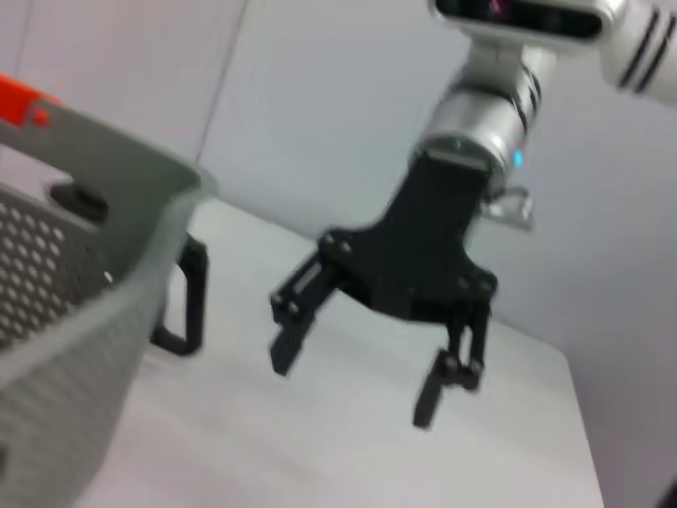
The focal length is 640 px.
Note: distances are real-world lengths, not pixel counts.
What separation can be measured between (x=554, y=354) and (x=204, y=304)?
53.8cm

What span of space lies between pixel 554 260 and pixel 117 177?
636mm

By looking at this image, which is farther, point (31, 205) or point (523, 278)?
point (523, 278)

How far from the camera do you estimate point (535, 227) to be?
0.844 meters

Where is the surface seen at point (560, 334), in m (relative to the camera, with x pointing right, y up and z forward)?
(0.307, -0.103, 0.870)

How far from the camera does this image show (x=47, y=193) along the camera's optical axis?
447 mm

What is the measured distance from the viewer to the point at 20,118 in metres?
0.377

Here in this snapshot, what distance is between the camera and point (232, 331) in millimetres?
600

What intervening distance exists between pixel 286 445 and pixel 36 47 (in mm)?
385

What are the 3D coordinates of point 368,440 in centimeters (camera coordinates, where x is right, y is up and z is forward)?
(3.0, -14.7, 52.2)

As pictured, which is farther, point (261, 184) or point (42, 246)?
point (261, 184)

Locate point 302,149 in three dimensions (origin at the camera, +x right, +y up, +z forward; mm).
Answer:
(-41, 151, 896)

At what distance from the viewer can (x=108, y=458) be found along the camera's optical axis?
0.402 meters

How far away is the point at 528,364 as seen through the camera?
78.8cm

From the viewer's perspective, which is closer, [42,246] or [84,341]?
[84,341]

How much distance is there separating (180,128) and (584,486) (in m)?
0.630

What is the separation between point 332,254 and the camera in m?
0.356

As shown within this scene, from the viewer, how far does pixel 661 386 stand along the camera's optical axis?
848mm

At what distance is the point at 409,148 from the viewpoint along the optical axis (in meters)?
0.858

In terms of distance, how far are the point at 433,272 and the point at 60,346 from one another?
193 millimetres

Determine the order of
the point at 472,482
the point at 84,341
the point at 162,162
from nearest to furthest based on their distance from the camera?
the point at 84,341 → the point at 162,162 → the point at 472,482

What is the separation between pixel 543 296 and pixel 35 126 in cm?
67.9

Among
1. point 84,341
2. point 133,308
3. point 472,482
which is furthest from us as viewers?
point 472,482
